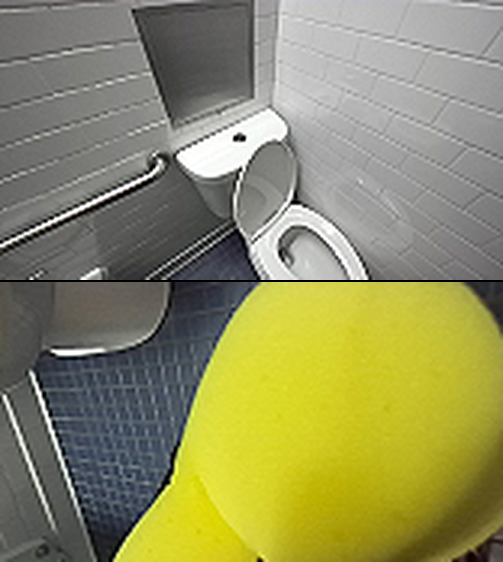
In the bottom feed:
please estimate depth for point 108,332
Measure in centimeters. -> Estimated at 58.1 cm.
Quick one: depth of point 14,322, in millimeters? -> Depth: 334 mm.
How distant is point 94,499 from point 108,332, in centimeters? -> My estimate is 70.8 cm.
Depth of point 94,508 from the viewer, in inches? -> 40.9 in, roughly.
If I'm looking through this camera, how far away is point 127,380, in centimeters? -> 76.6 cm or so.
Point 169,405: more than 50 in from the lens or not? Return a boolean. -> false
